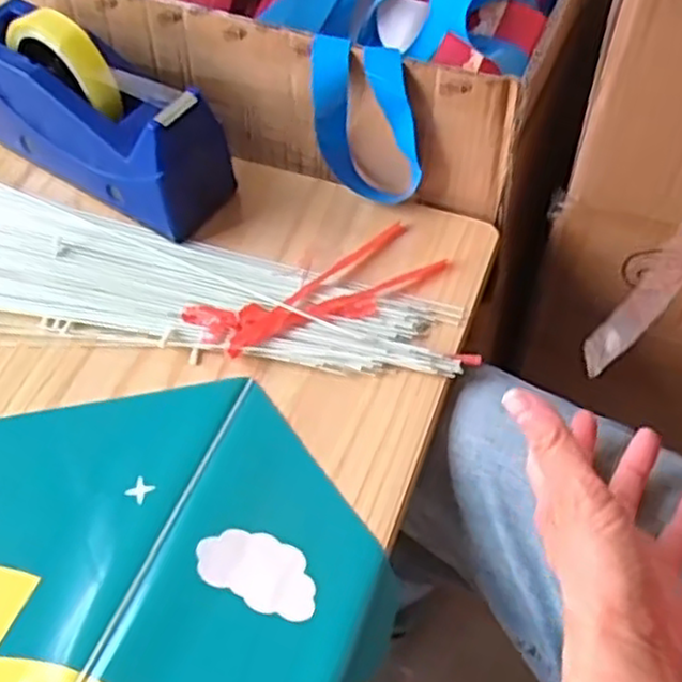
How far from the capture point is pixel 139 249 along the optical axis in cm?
56.4

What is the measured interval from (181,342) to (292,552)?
157mm

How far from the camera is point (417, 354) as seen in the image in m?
0.506

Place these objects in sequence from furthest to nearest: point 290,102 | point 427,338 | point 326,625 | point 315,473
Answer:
point 290,102
point 427,338
point 315,473
point 326,625

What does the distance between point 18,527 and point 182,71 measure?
35.5 centimetres

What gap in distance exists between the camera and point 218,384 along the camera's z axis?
506 millimetres

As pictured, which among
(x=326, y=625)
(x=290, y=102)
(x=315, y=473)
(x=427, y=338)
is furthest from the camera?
(x=290, y=102)

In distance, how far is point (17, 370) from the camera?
517mm

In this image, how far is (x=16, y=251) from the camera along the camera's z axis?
56.6cm

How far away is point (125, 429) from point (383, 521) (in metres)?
0.166

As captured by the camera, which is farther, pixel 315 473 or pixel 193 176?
pixel 193 176

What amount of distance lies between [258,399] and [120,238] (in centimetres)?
16.8

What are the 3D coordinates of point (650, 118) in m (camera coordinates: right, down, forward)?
(0.192, -0.138, 0.501)

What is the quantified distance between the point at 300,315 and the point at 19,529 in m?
0.209

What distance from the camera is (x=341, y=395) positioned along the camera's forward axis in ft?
1.634

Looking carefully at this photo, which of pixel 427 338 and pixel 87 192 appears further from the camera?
pixel 87 192

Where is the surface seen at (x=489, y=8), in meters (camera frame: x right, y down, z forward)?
(0.104, -0.234, 0.563)

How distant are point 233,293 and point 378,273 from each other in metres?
0.101

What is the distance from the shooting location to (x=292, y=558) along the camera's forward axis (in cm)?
44.5

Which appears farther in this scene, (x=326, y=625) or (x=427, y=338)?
(x=427, y=338)

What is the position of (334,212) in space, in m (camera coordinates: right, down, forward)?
(-0.005, -0.094, 0.589)

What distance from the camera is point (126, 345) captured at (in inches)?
20.61

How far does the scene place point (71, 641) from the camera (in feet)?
1.388
